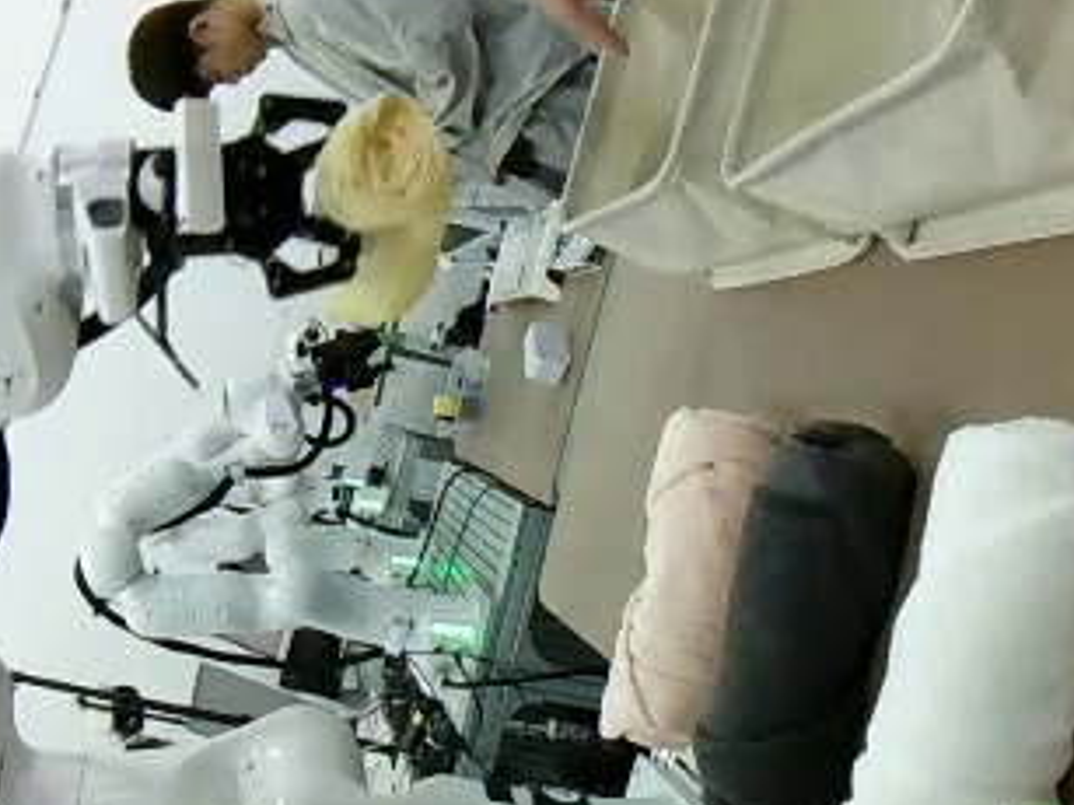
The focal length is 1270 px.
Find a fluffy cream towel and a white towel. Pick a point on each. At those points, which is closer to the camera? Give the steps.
Fluffy cream towel: pixel (715, 453), depth: about 76.6 cm
White towel: pixel (1044, 516), depth: about 42.7 cm
Compare the depths: 42.7 < 76.6
Closer: white towel
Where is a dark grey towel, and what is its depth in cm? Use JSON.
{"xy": [834, 505], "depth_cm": 60.0}
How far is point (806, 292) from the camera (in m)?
0.826
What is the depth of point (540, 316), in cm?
245.7
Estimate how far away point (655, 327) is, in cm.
113.0
